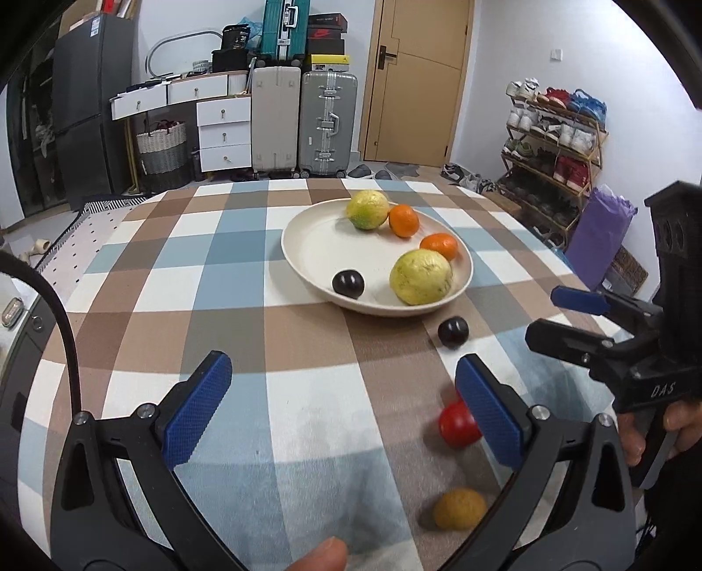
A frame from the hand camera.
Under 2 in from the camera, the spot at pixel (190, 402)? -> no
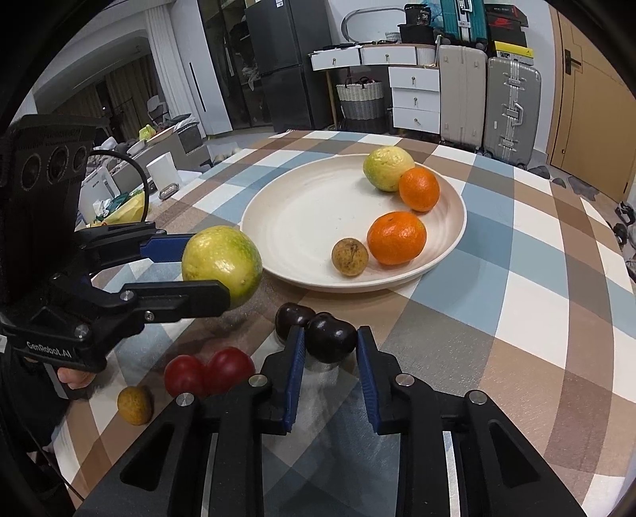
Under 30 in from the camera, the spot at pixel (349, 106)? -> no
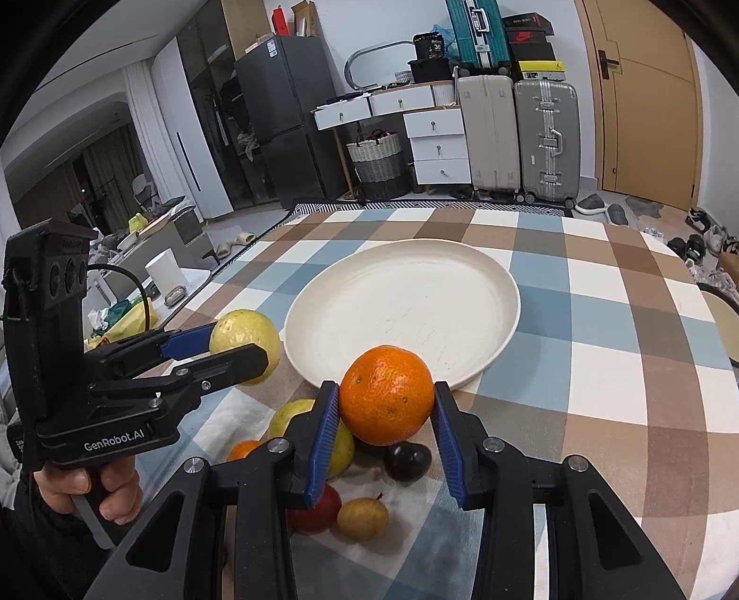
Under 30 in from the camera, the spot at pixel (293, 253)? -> yes
